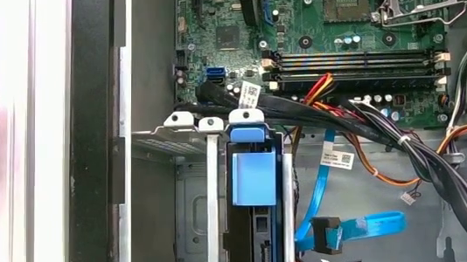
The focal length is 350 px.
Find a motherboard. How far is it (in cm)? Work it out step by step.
Position in the image: (275, 18)
Edges: (177, 38), (445, 38)
Span in pixels = 445 - 177 = 268 px
Physical span ≈ 24.3 cm
Depth = focal length * physical span / span in pixels = 350 * 24.3 / 268 = 31.7 cm
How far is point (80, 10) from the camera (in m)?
0.164
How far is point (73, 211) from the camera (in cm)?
15.9
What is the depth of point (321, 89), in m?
0.249
